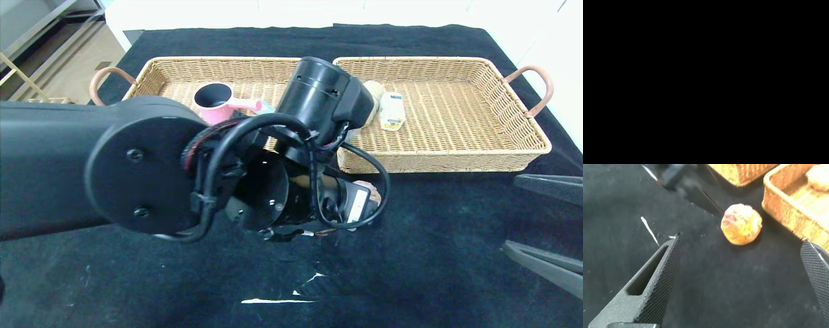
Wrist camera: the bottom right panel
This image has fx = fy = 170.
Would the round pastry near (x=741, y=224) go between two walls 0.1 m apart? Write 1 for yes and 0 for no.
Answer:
1
